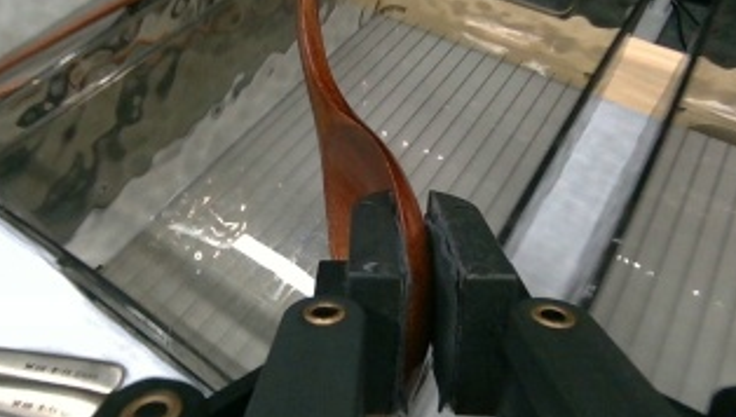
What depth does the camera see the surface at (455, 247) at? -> 0.081 m
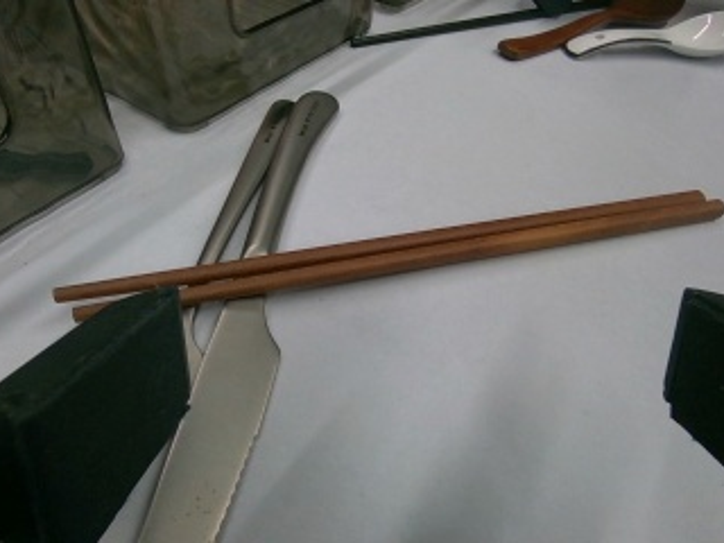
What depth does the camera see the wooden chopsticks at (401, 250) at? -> 0.172 m
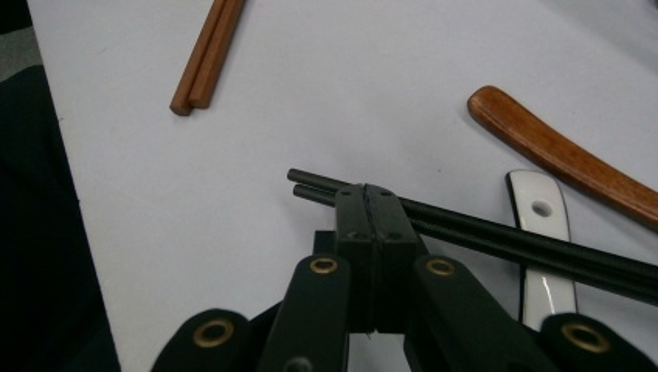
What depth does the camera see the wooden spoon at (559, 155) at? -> 0.121 m
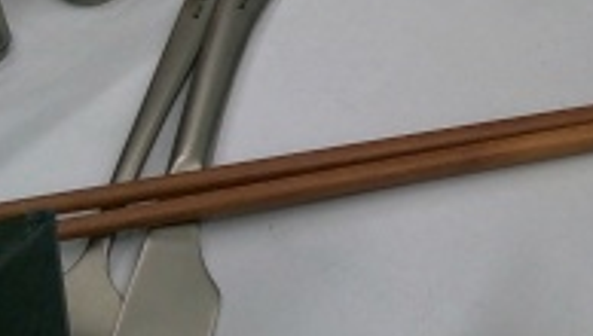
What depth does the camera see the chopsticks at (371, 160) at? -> 0.178 m
